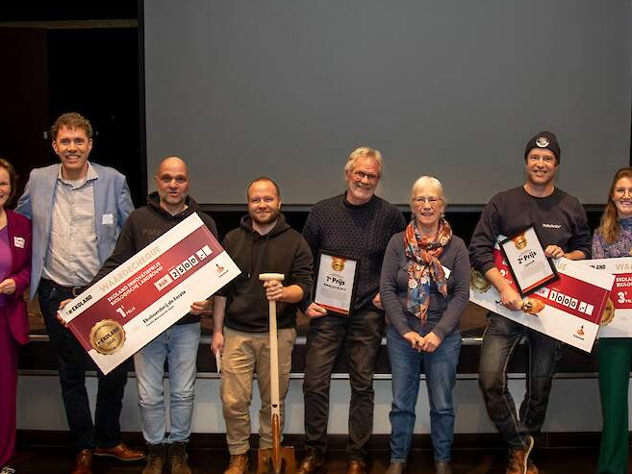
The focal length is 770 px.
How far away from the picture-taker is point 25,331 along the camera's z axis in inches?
133

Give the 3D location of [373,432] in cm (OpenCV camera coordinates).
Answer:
(29, 98, 382)

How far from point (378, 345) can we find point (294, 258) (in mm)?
550

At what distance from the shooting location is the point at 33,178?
3.48 meters

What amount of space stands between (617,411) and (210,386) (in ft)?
6.32

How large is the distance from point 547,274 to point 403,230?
645mm

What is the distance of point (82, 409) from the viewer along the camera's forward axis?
140 inches

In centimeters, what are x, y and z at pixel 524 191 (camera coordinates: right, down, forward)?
(91, -20, 332)

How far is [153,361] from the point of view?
11.2ft

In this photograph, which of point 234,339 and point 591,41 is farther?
point 591,41

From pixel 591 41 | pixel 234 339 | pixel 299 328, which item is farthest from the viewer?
pixel 591 41

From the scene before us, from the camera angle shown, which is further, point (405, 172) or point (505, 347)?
point (405, 172)

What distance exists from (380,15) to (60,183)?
372cm

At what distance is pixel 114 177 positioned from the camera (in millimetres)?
3502

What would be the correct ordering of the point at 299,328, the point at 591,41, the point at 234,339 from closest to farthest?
the point at 234,339 → the point at 299,328 → the point at 591,41

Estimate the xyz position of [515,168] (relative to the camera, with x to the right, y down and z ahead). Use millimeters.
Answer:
(1697, -582, 6472)

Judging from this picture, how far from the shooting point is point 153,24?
259 inches

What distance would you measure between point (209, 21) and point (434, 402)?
4.32m

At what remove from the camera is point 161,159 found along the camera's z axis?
6.64m

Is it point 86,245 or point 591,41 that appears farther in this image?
point 591,41

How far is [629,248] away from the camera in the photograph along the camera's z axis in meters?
3.19

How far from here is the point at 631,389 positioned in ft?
12.4

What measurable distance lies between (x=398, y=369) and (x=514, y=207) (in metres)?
0.87
